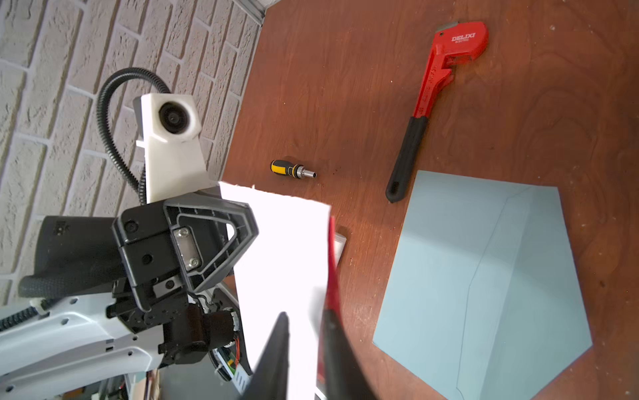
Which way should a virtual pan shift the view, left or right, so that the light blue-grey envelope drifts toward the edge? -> left
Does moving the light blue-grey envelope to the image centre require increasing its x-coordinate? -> no
